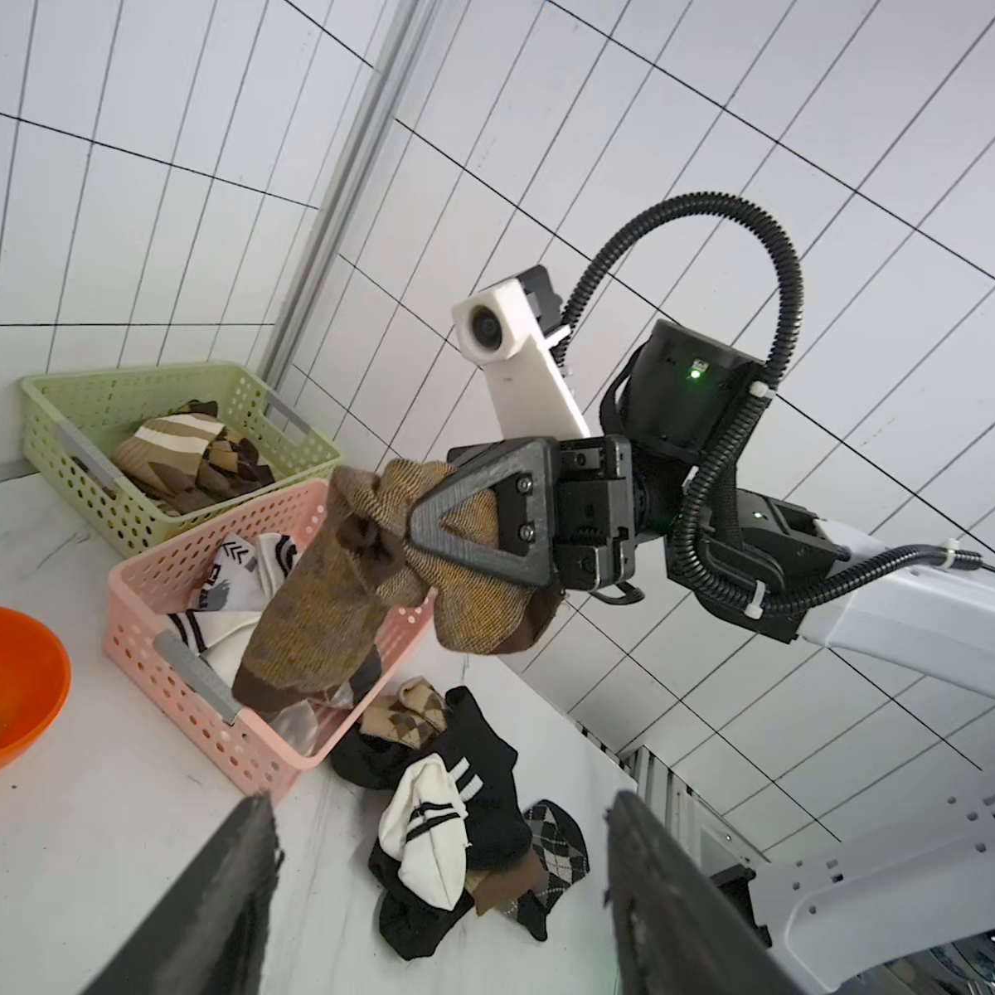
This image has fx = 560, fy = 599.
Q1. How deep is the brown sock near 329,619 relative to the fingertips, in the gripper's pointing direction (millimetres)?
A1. 146

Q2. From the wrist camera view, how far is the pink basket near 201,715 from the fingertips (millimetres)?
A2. 386

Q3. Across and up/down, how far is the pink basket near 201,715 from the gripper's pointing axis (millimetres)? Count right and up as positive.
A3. -169, -242

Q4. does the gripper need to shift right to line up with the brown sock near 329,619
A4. No.

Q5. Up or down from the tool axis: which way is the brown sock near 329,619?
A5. down

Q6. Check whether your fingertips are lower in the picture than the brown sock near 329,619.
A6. Yes.

